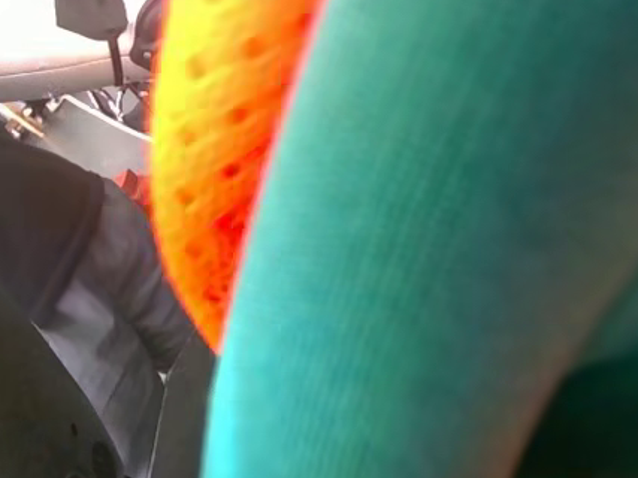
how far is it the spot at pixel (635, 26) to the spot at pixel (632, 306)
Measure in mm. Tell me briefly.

Looks like 31 mm.

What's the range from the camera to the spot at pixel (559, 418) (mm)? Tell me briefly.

Somewhere near 71 mm.

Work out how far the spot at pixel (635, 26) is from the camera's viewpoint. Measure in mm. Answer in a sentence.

The depth is 47 mm.

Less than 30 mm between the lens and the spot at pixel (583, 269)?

no

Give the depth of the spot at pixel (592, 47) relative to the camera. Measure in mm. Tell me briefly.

Approximately 48 mm.

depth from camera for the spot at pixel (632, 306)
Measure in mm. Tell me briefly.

Close to 65 mm.

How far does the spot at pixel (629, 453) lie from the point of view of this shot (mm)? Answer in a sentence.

The spot at pixel (629, 453) sits about 71 mm away.

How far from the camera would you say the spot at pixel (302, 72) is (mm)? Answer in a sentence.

That's 54 mm.

